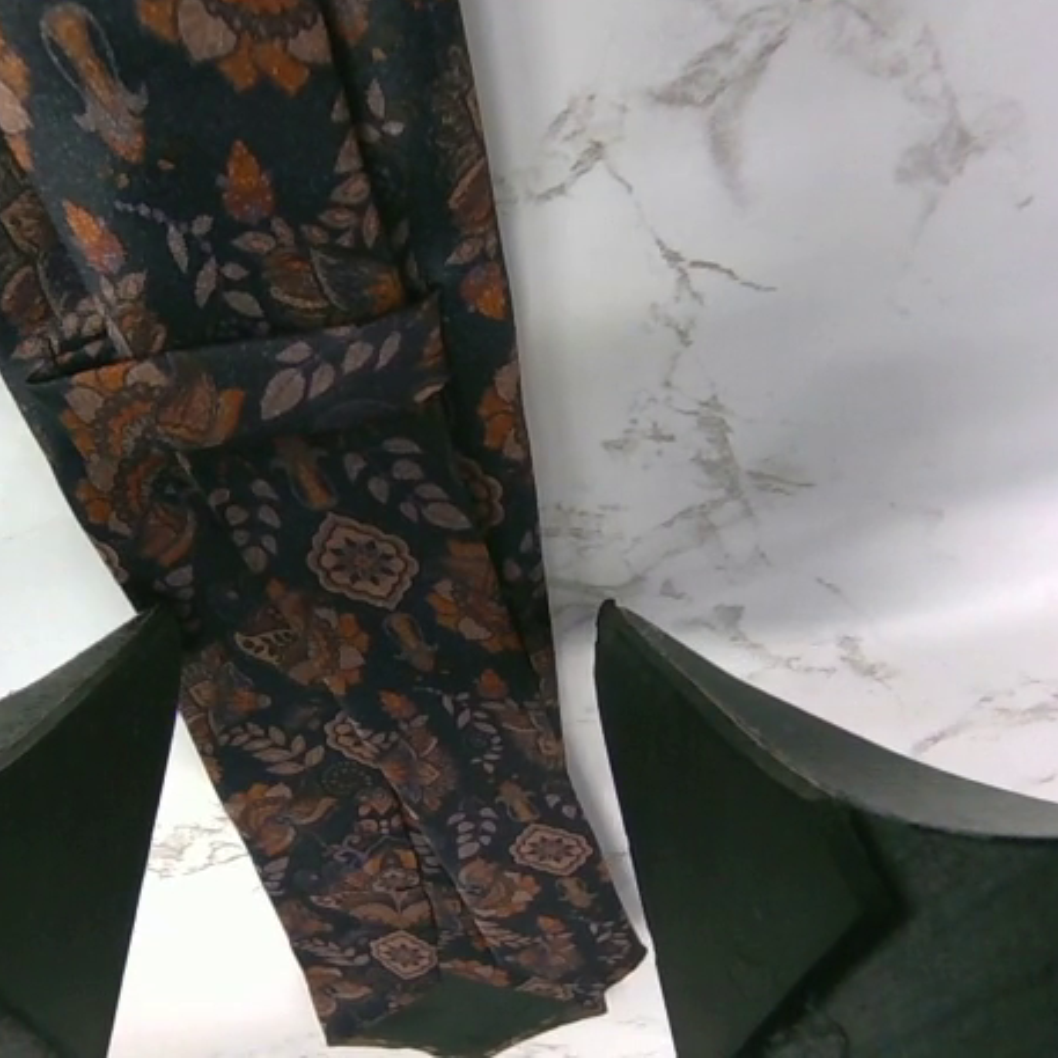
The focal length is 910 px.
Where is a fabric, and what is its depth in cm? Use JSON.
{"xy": [193, 167], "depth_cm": 9.4}
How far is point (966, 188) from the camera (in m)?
0.105
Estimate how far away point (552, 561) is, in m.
0.144
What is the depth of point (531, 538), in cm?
13.4
